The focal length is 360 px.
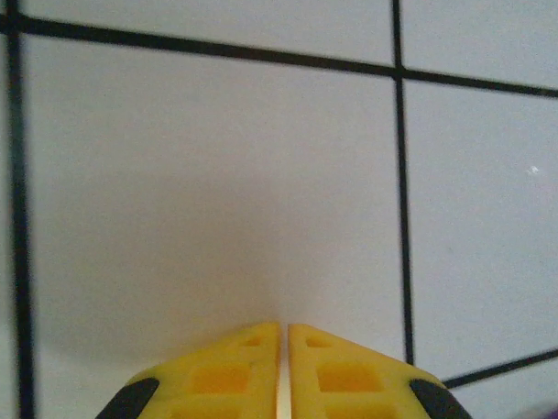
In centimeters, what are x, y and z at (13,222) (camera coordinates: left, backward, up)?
(5.6, -7.5, -0.3)

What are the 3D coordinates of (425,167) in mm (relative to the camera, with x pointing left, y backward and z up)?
(-47, -116, 14)

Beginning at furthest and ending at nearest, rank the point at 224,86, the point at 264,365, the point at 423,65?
the point at 423,65 → the point at 224,86 → the point at 264,365

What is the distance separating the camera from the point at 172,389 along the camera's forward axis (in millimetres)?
61

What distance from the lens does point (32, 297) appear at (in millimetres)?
76

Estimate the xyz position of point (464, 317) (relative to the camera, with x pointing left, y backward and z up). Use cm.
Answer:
(-6.2, -12.1, -3.6)

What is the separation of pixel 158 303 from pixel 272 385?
1.41 inches

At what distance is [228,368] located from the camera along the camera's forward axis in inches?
2.80

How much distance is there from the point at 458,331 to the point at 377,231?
0.05 m

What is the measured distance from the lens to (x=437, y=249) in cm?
11.7

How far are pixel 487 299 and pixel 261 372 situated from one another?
96 mm

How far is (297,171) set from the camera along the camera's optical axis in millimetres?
99

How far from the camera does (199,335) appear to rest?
0.09 meters

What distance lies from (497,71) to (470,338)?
9.5cm

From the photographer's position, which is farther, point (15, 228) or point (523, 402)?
point (523, 402)

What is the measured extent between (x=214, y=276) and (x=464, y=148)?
0.09 meters

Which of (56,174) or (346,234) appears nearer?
(56,174)

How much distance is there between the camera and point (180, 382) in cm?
6.3

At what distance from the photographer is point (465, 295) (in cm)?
12.2

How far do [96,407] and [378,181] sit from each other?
0.09 meters

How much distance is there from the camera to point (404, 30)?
113 mm

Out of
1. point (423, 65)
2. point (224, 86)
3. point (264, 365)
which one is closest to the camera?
point (264, 365)
